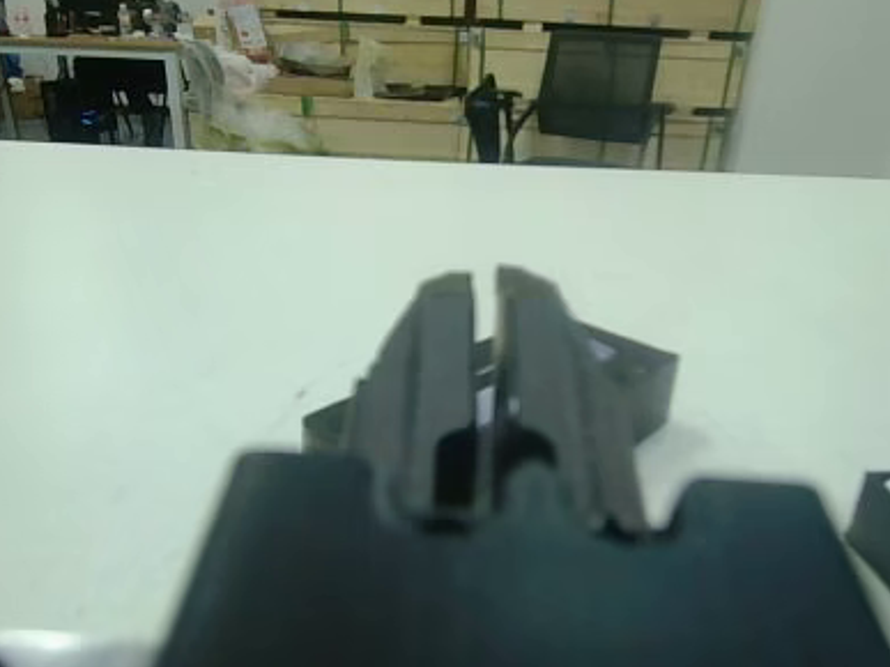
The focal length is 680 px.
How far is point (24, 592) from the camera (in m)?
0.155
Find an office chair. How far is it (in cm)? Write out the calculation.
Position in the image: (596, 95)
Endpoints: (470, 95), (649, 98)
Apparent span = sqrt((649 - 470)**2 + (98 - 95)**2) = 179 px
True span ~ 61.9 cm
Depth = focal length * true span / apparent span = 680 * 61.9 / 179 = 235.2 cm
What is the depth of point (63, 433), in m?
0.216
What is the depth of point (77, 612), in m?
0.151
